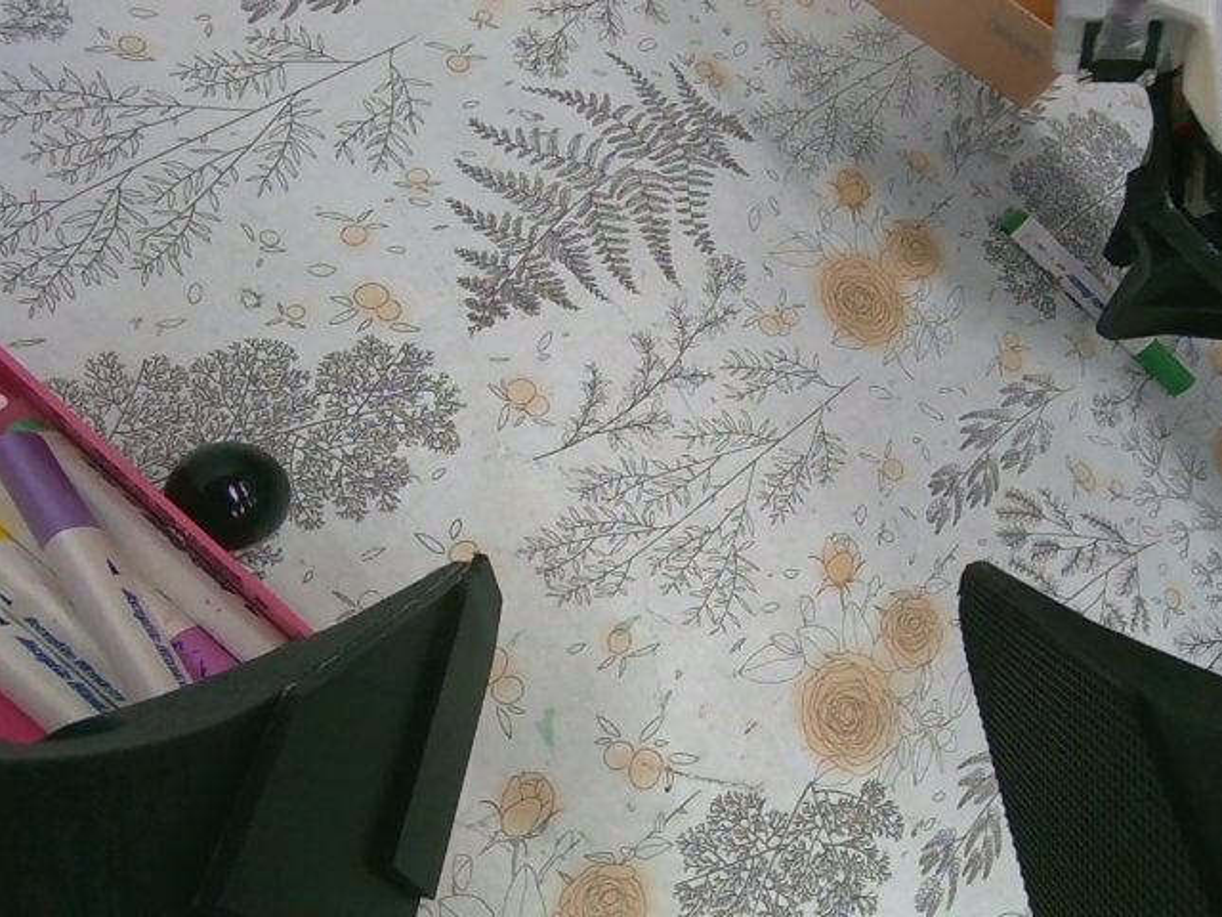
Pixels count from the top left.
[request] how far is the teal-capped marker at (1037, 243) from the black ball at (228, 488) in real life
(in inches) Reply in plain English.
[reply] The distance separating the black ball at (228, 488) and the teal-capped marker at (1037, 243) is roughly 14 inches.
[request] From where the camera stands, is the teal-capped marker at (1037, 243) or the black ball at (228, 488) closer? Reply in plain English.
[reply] In the comparison between the teal-capped marker at (1037, 243) and the black ball at (228, 488), the closer to the camera is the black ball.
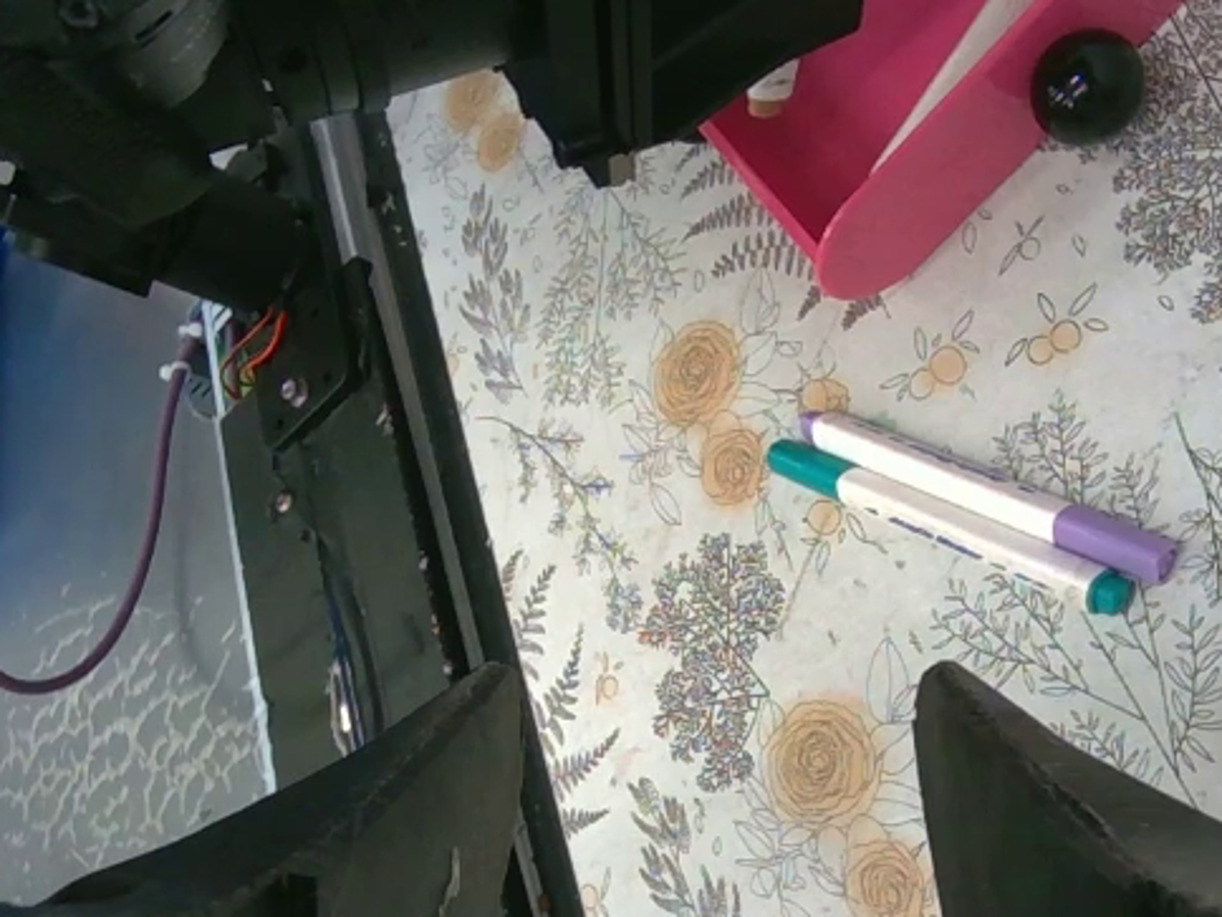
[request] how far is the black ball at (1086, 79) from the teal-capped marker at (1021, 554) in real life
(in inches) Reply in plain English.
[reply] The distance separating the teal-capped marker at (1021, 554) and the black ball at (1086, 79) is roughly 5 inches.
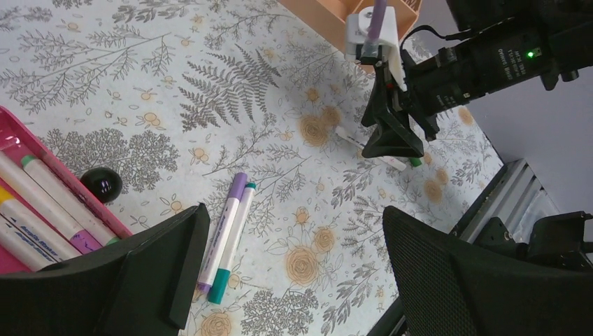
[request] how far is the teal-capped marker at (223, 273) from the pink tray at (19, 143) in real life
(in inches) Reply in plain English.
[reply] The distance separating the pink tray at (19, 143) and the teal-capped marker at (223, 273) is roughly 8 inches.
